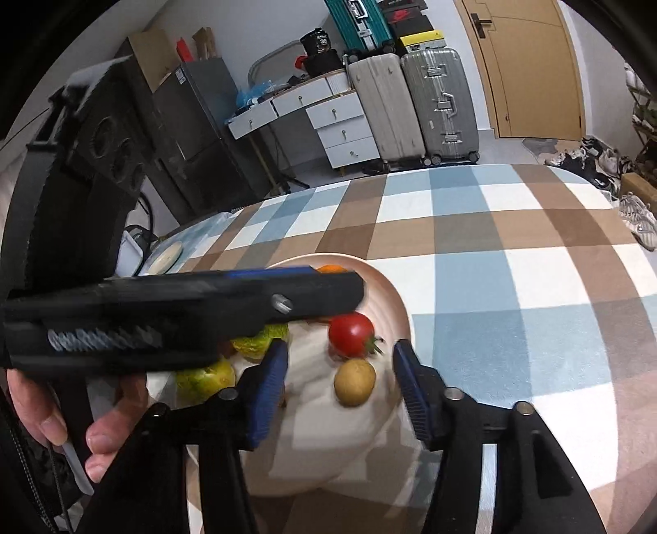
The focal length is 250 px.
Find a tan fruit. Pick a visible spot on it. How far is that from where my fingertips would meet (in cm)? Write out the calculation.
Where the fingertips would meet: pixel (342, 353), depth ≈ 12.9 cm
Tan fruit: pixel (354, 380), depth ≈ 13.6 cm
Forward = object depth - fingertip depth = 13.6 - 12.9 = 0.7 cm
Right of the fingertips ≈ 0.7 cm
Down from the fingertips ≈ 1.8 cm
Straight-line distance = √(forward² + right² + down²) = √(0.7² + 0.7² + 1.8²) = 2.1 cm
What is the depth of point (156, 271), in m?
0.721
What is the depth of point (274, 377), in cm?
9.9
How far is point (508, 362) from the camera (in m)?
0.127
